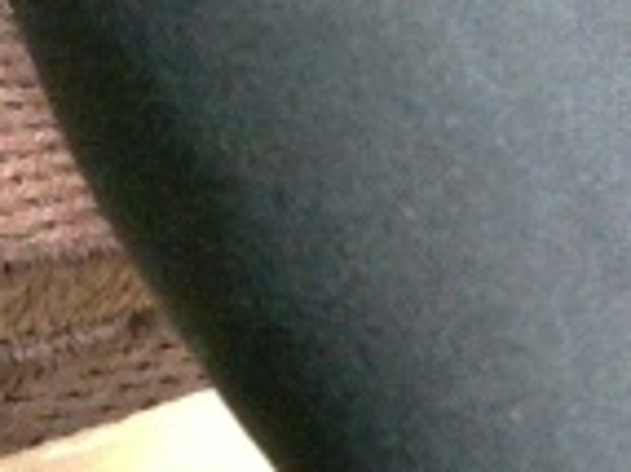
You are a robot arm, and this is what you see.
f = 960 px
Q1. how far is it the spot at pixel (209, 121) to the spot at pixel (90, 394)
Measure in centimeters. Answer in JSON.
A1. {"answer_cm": 28.6}

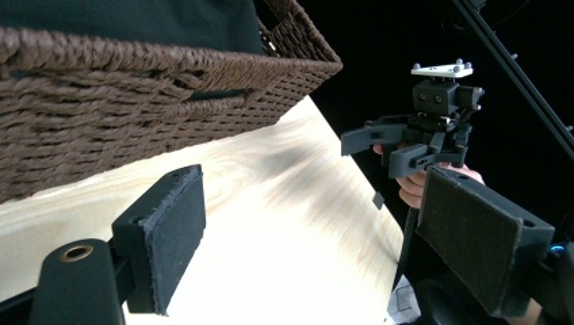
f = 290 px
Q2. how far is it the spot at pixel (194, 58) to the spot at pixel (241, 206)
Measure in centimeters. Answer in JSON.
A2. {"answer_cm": 17.3}

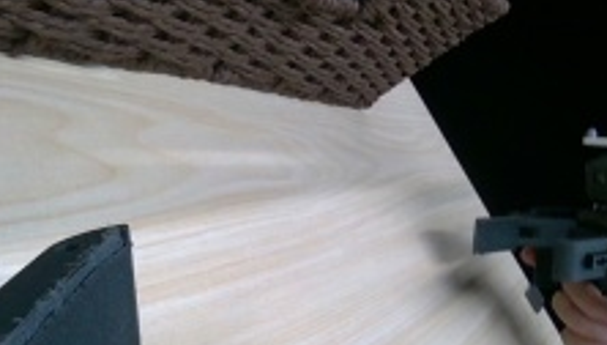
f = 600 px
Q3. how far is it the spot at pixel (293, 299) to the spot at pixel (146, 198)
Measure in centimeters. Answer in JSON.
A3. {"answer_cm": 7.6}

